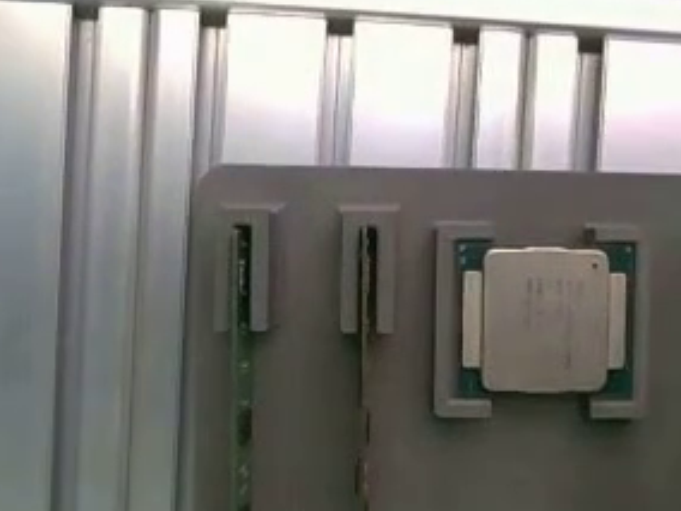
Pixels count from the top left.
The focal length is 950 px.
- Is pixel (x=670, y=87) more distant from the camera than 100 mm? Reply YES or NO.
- YES
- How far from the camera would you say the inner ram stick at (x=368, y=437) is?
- ~284 mm
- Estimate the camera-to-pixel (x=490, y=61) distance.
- ~300 mm
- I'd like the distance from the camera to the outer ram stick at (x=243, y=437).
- ~281 mm
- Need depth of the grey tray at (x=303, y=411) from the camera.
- ~289 mm
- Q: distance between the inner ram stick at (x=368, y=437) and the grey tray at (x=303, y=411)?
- ~22 mm
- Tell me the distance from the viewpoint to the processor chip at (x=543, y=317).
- ~277 mm
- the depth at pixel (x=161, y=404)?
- ~299 mm
